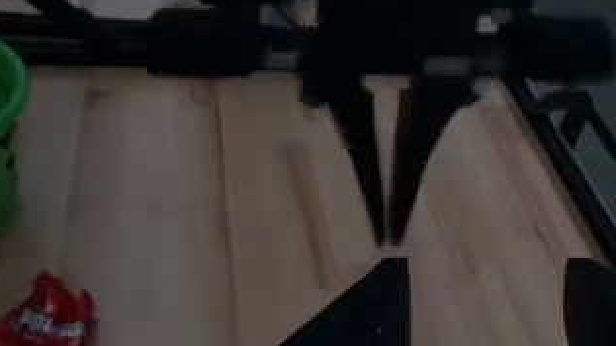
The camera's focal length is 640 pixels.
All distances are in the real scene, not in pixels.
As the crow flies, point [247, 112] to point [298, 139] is 7.0 centimetres.
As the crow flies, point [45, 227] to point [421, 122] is 43.6 centimetres.
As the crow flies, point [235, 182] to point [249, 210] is 3.9 centimetres.
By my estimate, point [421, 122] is 27.1 centimetres from the camera.
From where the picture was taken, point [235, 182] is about 66.8 centimetres away.
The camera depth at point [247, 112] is 75.0 centimetres.
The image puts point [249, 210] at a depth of 64.3 centimetres.
